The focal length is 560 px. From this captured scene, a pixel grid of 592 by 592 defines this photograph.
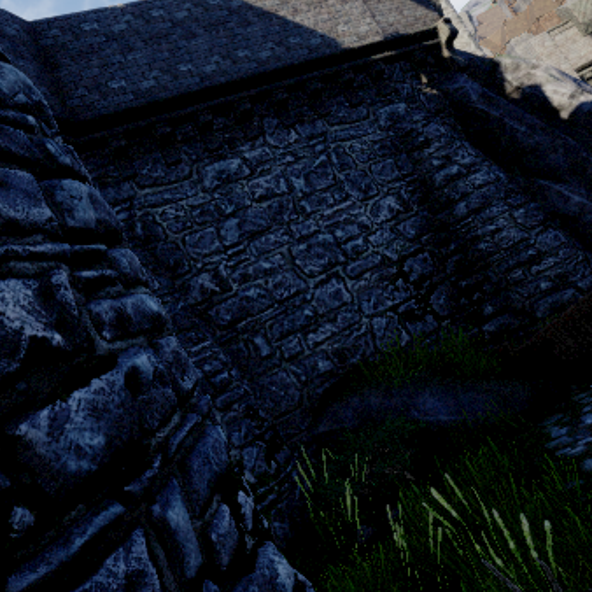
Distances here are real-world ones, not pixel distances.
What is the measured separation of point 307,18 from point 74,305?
1239 cm

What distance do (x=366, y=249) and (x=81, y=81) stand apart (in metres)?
7.03

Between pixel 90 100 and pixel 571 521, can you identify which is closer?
pixel 571 521

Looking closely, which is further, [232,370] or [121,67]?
[121,67]

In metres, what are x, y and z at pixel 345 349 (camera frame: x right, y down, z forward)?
(0.92, 0.98, 11.82)

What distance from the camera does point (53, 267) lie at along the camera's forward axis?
278 centimetres

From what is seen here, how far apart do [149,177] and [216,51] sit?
338 cm

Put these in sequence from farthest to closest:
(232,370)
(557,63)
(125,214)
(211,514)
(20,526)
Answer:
1. (557,63)
2. (125,214)
3. (232,370)
4. (211,514)
5. (20,526)

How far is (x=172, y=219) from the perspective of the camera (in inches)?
431

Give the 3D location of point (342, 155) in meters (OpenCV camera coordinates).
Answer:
(1.04, -3.33, 13.02)

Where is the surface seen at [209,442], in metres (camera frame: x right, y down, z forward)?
(-0.56, 0.89, 3.65)

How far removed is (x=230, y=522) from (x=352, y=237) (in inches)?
376

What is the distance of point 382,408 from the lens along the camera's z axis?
1062cm

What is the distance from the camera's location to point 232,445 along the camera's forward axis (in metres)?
8.74

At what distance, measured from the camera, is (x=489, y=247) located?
42.4 feet

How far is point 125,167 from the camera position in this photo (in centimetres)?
1064

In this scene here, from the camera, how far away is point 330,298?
39.2ft

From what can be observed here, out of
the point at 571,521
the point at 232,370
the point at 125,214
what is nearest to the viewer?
the point at 571,521

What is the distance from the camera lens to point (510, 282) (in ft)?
42.0

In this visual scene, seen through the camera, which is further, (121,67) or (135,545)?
(121,67)

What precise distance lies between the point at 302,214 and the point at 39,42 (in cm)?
655

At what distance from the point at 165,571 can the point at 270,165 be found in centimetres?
1038

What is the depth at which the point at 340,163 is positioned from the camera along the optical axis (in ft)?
42.4
